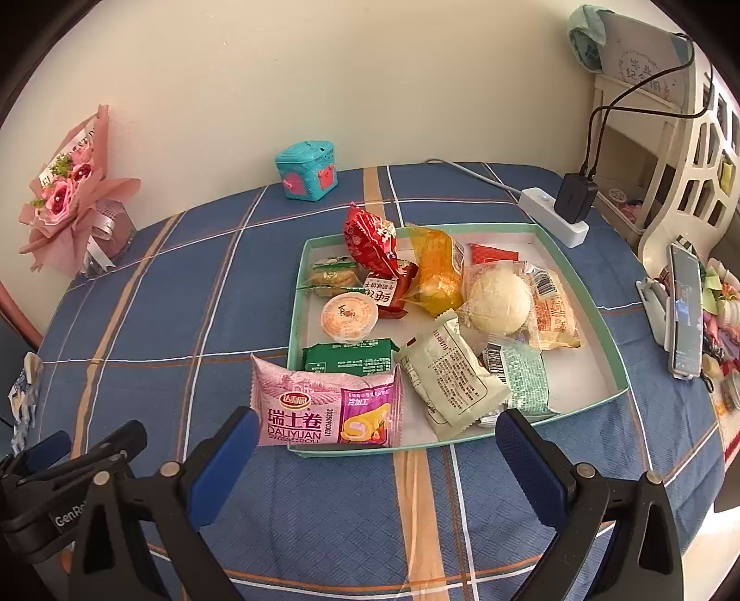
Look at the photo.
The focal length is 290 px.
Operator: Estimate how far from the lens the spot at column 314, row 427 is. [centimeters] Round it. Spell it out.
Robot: seventeen centimetres
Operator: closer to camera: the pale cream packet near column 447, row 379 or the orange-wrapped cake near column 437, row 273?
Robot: the pale cream packet
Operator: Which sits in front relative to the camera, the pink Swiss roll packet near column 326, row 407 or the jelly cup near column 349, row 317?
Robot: the pink Swiss roll packet
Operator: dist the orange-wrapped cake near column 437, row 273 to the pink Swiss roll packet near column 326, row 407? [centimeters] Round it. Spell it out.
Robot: fifteen centimetres
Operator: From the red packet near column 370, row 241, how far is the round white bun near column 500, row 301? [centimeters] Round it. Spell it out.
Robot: twelve centimetres
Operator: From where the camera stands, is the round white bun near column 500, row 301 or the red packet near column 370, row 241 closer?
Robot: the round white bun
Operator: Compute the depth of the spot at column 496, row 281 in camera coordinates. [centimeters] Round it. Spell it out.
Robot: twenty-two centimetres
